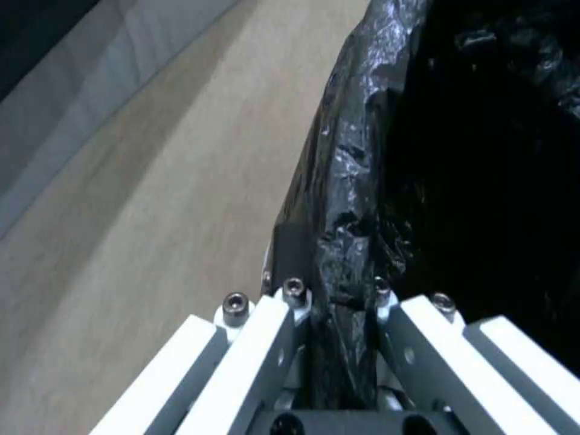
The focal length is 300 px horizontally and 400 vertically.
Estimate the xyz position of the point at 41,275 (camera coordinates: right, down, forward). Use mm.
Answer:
(-358, 62, 419)

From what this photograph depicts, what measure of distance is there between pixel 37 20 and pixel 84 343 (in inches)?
12.08

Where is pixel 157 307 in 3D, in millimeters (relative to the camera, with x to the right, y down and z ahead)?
(-195, 99, 432)

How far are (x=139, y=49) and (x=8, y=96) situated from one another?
0.647 feet

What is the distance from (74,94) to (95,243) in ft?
0.558

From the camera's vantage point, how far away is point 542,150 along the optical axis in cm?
18.9

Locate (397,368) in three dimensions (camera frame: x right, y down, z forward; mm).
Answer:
(34, 36, 93)

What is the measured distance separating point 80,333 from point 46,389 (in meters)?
0.059

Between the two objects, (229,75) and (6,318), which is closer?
(6,318)

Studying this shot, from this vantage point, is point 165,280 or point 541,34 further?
point 165,280

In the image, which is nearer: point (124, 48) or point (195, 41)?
point (124, 48)

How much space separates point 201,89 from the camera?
0.593 m

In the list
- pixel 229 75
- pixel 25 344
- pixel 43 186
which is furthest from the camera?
pixel 229 75

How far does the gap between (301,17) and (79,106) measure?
0.487m

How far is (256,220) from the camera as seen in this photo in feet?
1.641

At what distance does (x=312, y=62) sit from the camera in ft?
2.123

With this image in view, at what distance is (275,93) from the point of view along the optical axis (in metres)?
0.607

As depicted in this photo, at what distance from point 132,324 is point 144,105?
0.312 metres

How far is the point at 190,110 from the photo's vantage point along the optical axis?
572 mm

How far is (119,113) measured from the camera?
53.0cm

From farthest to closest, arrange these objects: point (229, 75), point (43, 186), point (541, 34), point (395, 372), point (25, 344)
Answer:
1. point (229, 75)
2. point (43, 186)
3. point (25, 344)
4. point (541, 34)
5. point (395, 372)

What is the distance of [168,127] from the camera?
0.550 metres

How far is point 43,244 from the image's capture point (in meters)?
0.433
